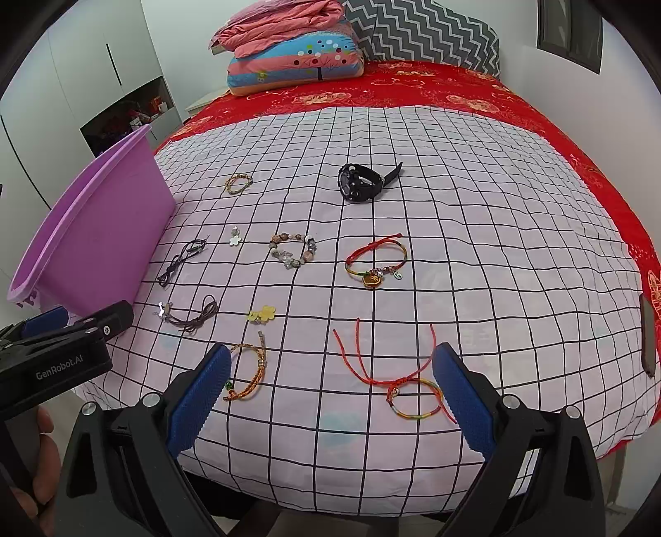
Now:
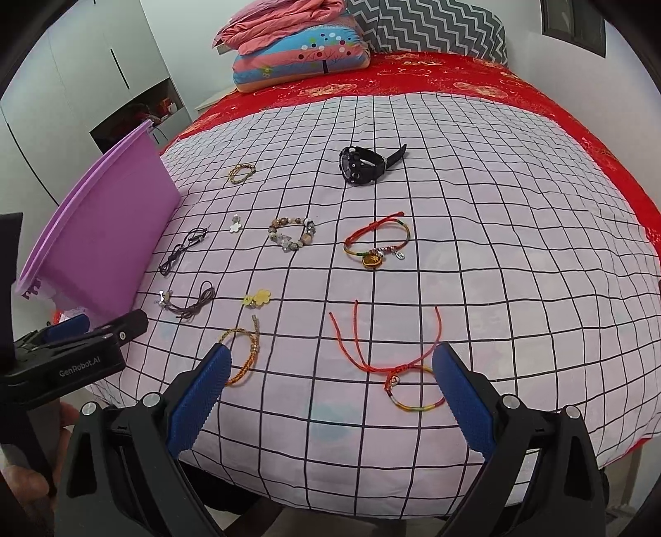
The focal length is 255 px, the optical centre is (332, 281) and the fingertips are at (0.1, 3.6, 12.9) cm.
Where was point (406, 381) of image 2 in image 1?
[405, 392]
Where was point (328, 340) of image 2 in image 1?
[333, 356]
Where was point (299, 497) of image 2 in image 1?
[306, 501]
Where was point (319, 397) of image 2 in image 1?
[326, 409]
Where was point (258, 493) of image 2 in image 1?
[265, 498]
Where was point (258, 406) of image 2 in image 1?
[268, 418]
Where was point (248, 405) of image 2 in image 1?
[258, 417]
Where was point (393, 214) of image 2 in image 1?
[392, 235]
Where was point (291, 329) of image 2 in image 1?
[296, 344]
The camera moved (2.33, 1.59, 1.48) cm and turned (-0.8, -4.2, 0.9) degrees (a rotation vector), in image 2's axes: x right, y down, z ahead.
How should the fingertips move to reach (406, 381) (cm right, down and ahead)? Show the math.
In image 1: (405, 392)
Lens distortion: too large to triangulate
Depth ≈ 19.8 cm
Right of the camera ≈ 6.3 cm
Down from the camera ≈ 8.5 cm
From the fingertips = (right, down, depth) − fingertips = (6.3, 8.5, 19.8) − (0.1, 3.6, 12.9) = (6.2, 4.9, 6.9) cm
If I closed now, would that point be between the fingertips? no
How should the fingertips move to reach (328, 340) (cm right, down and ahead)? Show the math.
In image 1: (333, 356)
Lens distortion: small
With the camera's turn undone = (333, 356) rotated by (0.8, 4.2, -0.9) degrees = (353, 352)
Disparity in x = 353 − 328 = 25 px
Pixels from centre = 353 − 332 = 21 px
Depth = (focal length × move right − pixels from centre × move ahead) / disparity = (255 × 2.33 − 21 × 1.48) / 25 = (594.15 − 31.08) / 25 = 563.07 / 25 = 22.5 cm
Right of the camera = (x − centre x) × depth / focal length = (328 − 332) × 22.5 / 255 = -0.4 cm
Down from the camera = (y − centre y) × depth / focal length = (340 − 281) × 22.5 / 255 = 5.2 cm
From the fingertips = (right, down, depth) − fingertips = (-0.4, 5.2, 22.5) − (0.1, 3.6, 12.9) = (-0.5, 1.6, 9.6) cm
If I closed now, would that point be between the fingertips? no
